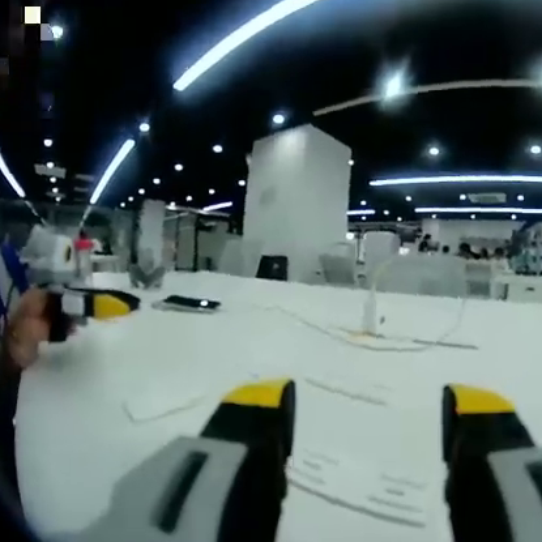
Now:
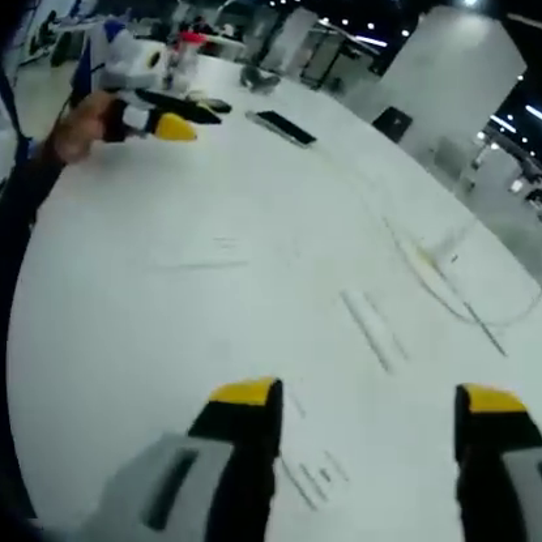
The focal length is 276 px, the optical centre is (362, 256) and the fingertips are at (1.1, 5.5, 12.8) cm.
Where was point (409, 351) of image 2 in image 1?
[390, 386]
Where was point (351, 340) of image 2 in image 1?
[336, 402]
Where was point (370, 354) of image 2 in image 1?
[356, 402]
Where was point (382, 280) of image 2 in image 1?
[332, 360]
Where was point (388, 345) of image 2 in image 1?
[369, 390]
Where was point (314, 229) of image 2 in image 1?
[256, 356]
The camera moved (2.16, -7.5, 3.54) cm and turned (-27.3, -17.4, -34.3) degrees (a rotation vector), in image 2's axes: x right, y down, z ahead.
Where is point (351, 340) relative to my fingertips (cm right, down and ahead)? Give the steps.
Match in image 1: (336, 402)
Lens distortion: too large to triangulate
Depth: about 25.7 cm
Right of the camera: about -1.0 cm
Down from the camera: about 8.1 cm
From the fingertips = (right, down, depth) - fingertips = (-1.0, 8.1, 25.7) - (1.1, 5.5, 12.8) = (-2.1, 2.6, 12.9) cm
Between the fingers? no
